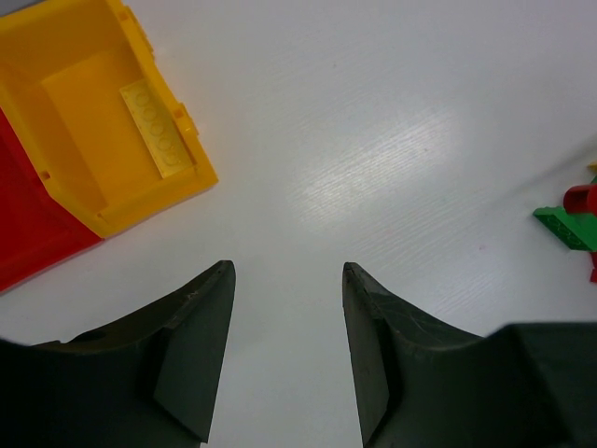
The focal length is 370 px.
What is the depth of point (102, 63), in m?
0.347
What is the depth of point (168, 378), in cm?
8.0
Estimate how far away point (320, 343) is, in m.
0.380
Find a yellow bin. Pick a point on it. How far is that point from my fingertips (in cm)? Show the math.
Where the fingertips would meet: at (286, 269), depth ~ 14.9 cm
Yellow bin: at (103, 128), depth ~ 34.8 cm
Ahead = object depth - fingertip depth = 34.8 - 14.9 = 19.9 cm
Right of the fingertips ~ -18.5 cm
Down from the fingertips ~ -11.3 cm
Total distance = sqrt(ahead**2 + right**2 + down**2) = sqrt(19.9**2 + (-18.5)**2 + (-11.3)**2) = 29.4 cm
